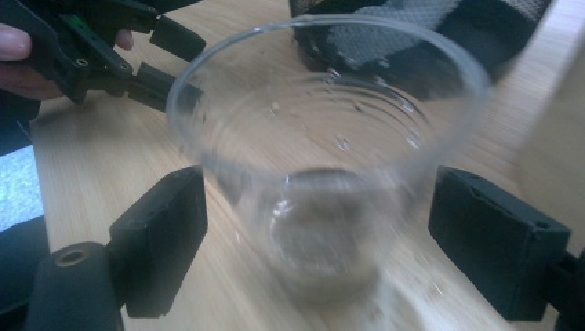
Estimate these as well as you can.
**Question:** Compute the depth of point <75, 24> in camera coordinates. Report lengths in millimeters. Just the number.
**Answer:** 168

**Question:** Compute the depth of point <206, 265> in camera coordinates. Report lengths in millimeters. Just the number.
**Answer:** 145

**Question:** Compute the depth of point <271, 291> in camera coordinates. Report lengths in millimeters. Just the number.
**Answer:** 133

